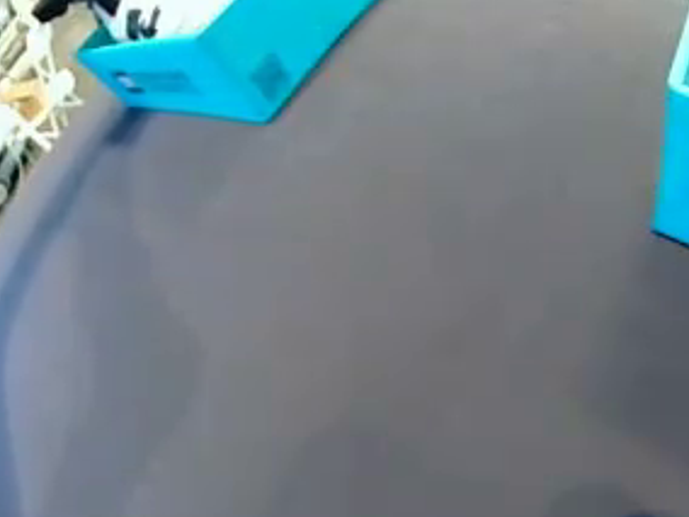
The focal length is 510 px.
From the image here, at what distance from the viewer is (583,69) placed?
16.62 inches

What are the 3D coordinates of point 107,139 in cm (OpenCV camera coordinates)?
(-38.0, -20.9, 75.6)

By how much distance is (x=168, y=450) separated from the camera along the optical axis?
1.354 ft

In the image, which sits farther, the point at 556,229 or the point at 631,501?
the point at 556,229

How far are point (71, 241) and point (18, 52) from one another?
257.5cm

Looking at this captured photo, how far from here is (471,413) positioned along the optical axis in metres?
0.318

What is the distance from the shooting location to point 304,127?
533 mm

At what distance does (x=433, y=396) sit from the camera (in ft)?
1.098

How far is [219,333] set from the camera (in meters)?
0.446

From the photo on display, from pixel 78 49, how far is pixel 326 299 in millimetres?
602

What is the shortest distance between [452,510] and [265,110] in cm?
44.7

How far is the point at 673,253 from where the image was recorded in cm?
30.8

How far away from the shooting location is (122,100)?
806 millimetres

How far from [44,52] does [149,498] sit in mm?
2670

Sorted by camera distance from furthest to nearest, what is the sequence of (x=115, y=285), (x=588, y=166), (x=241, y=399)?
(x=115, y=285)
(x=241, y=399)
(x=588, y=166)

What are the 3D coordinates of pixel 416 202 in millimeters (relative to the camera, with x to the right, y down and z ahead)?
(58, -47, 420)

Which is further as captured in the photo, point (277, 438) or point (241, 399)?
point (241, 399)

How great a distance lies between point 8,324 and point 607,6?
0.894 metres

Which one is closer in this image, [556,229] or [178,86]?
[556,229]

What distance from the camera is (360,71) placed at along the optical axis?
542mm

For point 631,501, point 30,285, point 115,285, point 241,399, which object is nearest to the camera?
point 631,501

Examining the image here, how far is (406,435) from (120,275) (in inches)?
15.64

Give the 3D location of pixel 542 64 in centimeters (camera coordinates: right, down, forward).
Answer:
(18.2, -19.6, 44.4)
